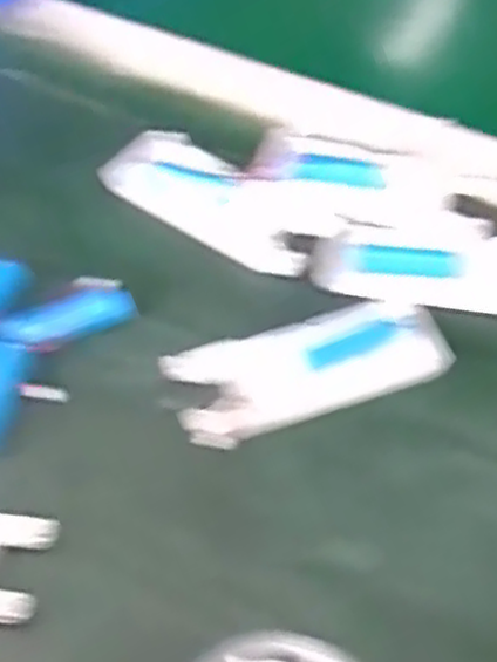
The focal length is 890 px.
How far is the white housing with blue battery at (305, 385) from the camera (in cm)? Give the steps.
Edges: (177, 413), (444, 338)
True size ≈ 11.9 cm
Size in pixels = sqrt((444 - 177)^2 + (413 - 338)^2) = 277 px
Distance = focal length * true size / size in pixels = 890 * 11.9 / 277 = 38.2 cm
